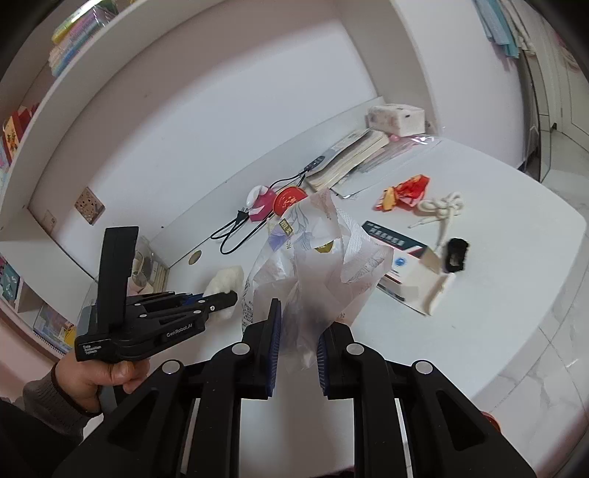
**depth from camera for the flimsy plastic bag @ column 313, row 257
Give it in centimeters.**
approx. 11.3 centimetres

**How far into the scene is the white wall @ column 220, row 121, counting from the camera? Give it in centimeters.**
approx. 45.6 centimetres

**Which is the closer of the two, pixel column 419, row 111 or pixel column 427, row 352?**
pixel column 427, row 352

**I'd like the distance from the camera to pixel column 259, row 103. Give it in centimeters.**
approx. 45.7 centimetres

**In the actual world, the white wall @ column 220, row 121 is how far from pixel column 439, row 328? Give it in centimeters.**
approx. 57.1 centimetres

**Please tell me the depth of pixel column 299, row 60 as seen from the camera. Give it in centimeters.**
approx. 41.1 centimetres

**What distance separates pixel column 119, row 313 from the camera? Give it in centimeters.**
approx. 13.3 centimetres

